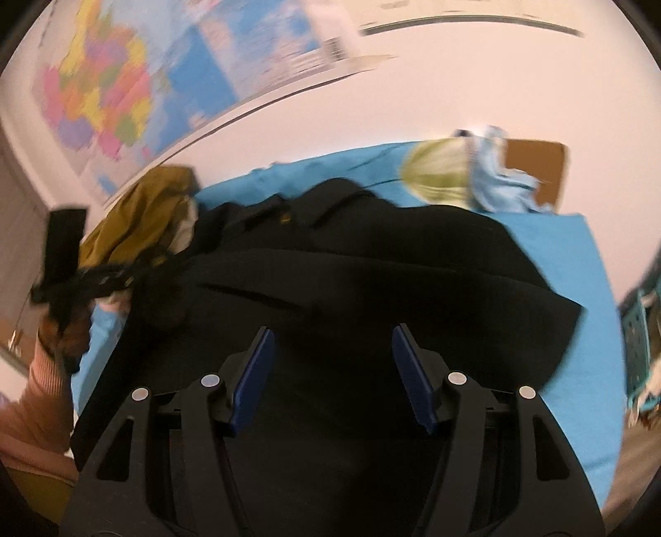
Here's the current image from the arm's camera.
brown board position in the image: column 537, row 165
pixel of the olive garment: column 140, row 215
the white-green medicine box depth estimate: not in this picture
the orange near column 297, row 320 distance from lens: not in view
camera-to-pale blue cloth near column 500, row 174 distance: 198 mm
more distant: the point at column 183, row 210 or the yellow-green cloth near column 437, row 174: the point at column 183, row 210
